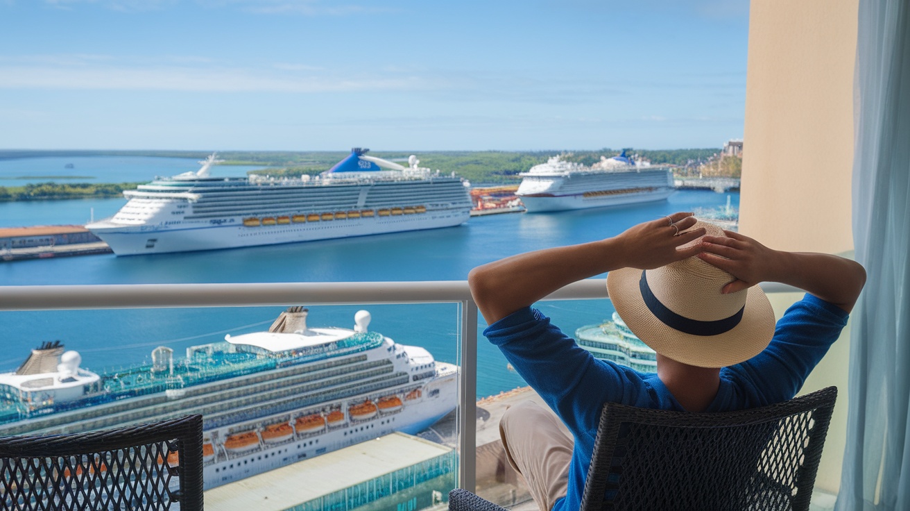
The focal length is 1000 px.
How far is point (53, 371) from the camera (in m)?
2.901
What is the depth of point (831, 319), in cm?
239.0
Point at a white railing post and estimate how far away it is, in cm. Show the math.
Pixel: (469, 396)
Edge pixels: (467, 489), (469, 300)
Span in the image = √((469 - 467)² + (489 - 300)²) = 189 px
Physical span ≈ 59.2 cm
Depth = focal length × physical span / span in the image = 1000 × 59.2 / 189 = 313.2 cm
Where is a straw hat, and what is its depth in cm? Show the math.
Pixel: (693, 310)
Edge pixels: (607, 282), (770, 337)
Span in the image = √((770 - 607)² + (337 - 282)²) = 172 px
Physical span ≈ 37.7 cm
Depth = focal length × physical span / span in the image = 1000 × 37.7 / 172 = 219.2 cm
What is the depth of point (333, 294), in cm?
290.3
